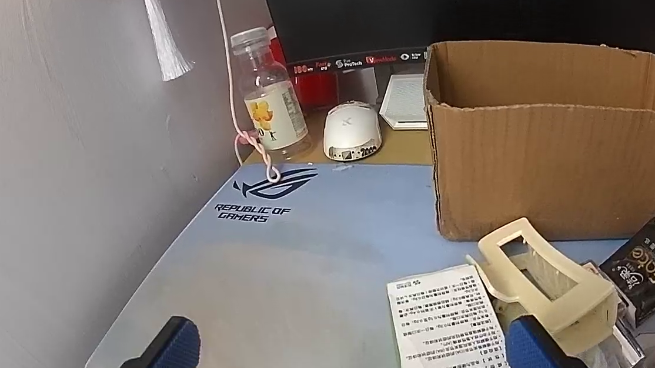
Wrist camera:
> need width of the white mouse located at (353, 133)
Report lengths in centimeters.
Something like 6.0 centimeters.
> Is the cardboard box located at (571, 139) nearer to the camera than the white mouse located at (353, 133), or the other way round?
The cardboard box is the nearer one.
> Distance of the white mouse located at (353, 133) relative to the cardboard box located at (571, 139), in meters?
Roughly 0.235 meters in a straight line.
